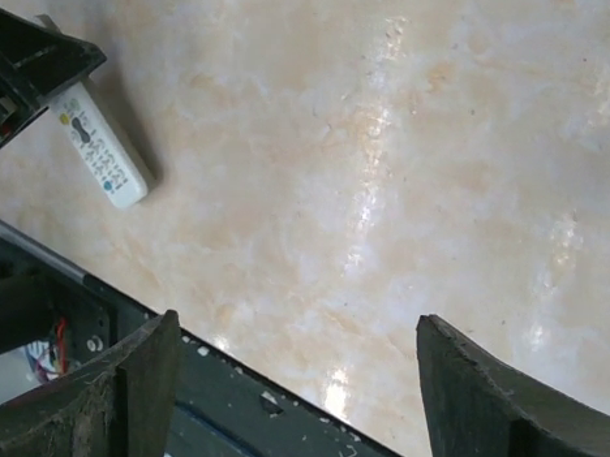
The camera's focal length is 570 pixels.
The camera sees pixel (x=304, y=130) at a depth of 12.3 inches.
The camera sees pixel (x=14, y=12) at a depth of 18.0 inches.
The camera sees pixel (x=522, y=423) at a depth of 3.1 inches.
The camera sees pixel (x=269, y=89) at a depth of 12.7 inches.
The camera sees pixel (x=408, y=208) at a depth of 11.2 inches.
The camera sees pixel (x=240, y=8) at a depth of 12.6 inches.
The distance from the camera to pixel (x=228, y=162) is 13.9 inches.
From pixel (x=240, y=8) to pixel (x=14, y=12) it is 9.6 inches.
